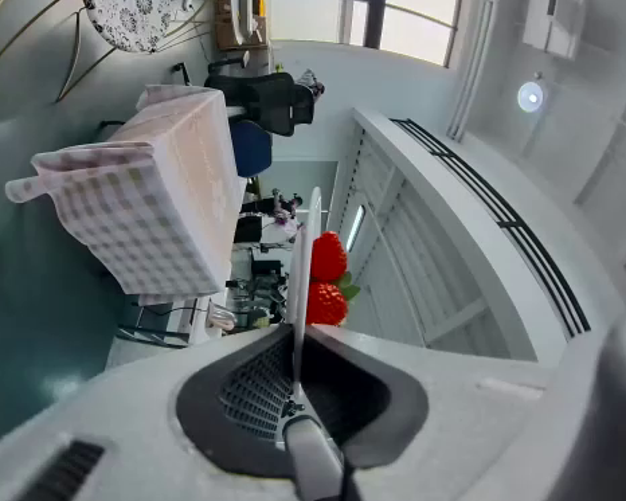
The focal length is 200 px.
camera to the spot at pixel 409,129 distance pls
3.41 m
Which is closer: the spot at pixel 306,79, the spot at pixel 364,163?
the spot at pixel 306,79
Give me the range from the camera to the spot at pixel 165,259.
0.54 m
I'd like to know the distance between the spot at pixel 402,290 and the spot at pixel 165,259.
2.96 m
So how far away from us is the spot at pixel 294,43 in this picture?
2.45 m
Which of the spot at pixel 284,257 and the spot at pixel 402,290 is at the front, depth-wise?
the spot at pixel 402,290
